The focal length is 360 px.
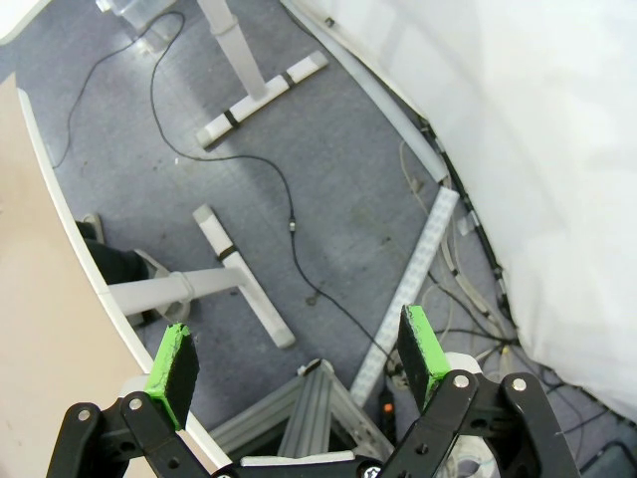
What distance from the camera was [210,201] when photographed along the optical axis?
118.5cm

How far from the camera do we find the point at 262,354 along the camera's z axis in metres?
1.14

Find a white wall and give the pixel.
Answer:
(557,149)

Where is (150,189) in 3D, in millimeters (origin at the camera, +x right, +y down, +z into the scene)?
(-617, -206, 1212)

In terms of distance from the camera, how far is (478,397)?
0.09 meters

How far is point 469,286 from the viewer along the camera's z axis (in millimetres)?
1067

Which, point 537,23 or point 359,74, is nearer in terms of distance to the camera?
point 537,23

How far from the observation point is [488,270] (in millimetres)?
1060

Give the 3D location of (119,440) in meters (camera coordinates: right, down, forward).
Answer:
(-0.057, 0.056, 0.082)

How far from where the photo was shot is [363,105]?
1154mm

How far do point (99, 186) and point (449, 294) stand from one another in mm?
1355

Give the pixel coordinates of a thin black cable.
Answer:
(273, 164)

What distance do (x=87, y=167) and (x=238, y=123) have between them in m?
0.69

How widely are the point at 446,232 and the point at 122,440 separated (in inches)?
43.77

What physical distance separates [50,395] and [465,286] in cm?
108.5

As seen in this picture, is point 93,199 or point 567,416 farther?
point 93,199

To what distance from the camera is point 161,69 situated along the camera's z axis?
1.24 m

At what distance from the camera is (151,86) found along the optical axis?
1.24 meters

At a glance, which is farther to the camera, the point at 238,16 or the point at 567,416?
the point at 238,16
